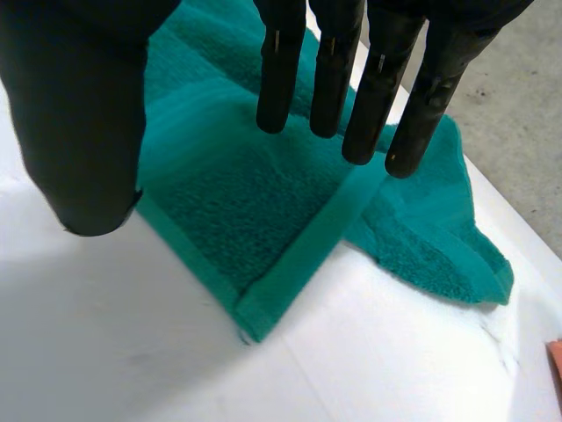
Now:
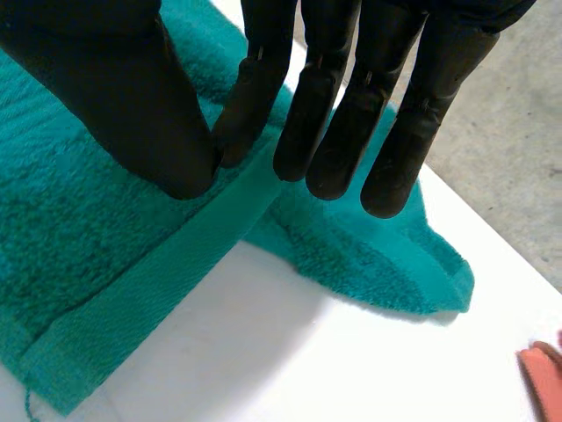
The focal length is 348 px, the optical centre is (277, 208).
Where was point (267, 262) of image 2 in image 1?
[357, 254]
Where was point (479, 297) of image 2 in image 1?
[517, 294]
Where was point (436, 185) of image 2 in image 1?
[484, 188]
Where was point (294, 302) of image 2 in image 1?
[377, 286]
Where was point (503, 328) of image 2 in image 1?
[536, 322]
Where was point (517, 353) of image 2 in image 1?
[546, 344]
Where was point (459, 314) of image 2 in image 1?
[499, 306]
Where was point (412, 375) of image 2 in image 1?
[460, 348]
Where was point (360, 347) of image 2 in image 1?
[423, 323]
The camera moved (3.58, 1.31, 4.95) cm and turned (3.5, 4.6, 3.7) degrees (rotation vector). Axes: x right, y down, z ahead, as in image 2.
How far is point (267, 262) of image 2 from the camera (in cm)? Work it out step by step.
Same point in image 1: (357, 254)
Lens distortion: small
With the camera's turn undone = (357, 254) rotated by (-3.5, -4.6, -3.7) degrees = (332, 271)
Shift in x = 332 − 267 = 65 px
Pixels from centre = 332 − 277 = 55 px
Depth = (focal length × move right − pixels from centre × move ahead) ÷ shift = (348 × 3.58 − 55 × 4.95) ÷ 65 = (1245.84 − 272.25) ÷ 65 = 973.59 ÷ 65 = 15.0 cm
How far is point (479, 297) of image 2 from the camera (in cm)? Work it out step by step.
Same point in image 1: (517, 294)
Lens distortion: small
With the camera's turn undone = (517, 294) rotated by (-3.5, -4.6, -3.7) degrees = (487, 298)
Shift in x = 487 − 479 = 8 px, too small to triangulate
Estimated depth ≈ 26.7 cm
